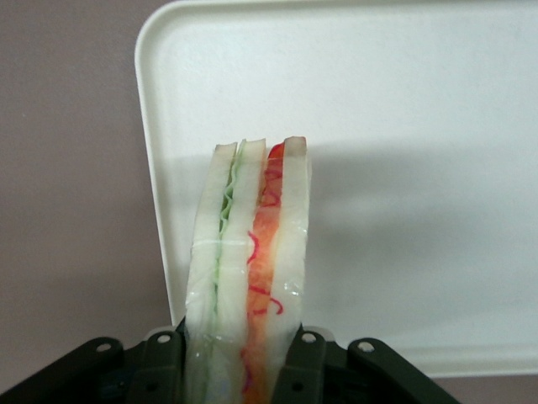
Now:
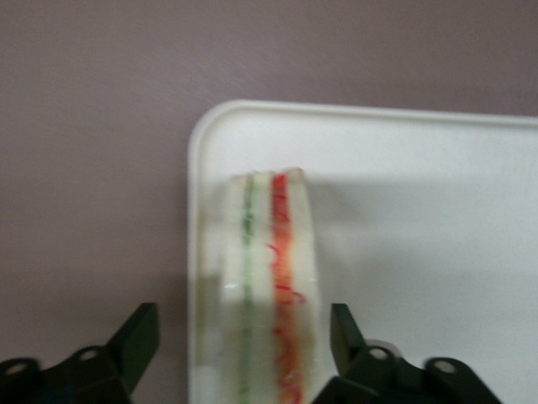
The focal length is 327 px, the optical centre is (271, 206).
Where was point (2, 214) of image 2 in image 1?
out of view
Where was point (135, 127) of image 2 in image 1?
[82, 51]
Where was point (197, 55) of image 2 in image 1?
out of view
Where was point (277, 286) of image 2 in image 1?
moved
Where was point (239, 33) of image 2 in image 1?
out of view
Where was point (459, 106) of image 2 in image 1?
out of view
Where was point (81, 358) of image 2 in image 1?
on the gripper
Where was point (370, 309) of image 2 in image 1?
[348, 222]
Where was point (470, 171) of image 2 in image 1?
[439, 61]
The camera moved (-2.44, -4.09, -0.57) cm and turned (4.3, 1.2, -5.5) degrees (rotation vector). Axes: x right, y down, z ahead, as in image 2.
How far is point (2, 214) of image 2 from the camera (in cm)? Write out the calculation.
In image 1: out of view, so can't triangulate
Depth ≈ 22.6 cm
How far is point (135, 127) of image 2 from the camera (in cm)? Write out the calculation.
In image 1: (82, 51)
Lens distortion: small
Corrected for the turn = (82, 51) rotated by (-4.3, -1.2, 5.5) degrees = (94, 61)
Parallax in y = 61 − 127 = -66 px
Pixels from centre = 61 − 206 = -145 px
Depth = (focal length × move down − pixels from centre × move ahead) / parallax = (327 × (-4.09) − (-145) × (-0.57)) / (-66) = (-1337.43 − 82.65) / (-66) = -1420.08 / (-66) = 21.5 cm
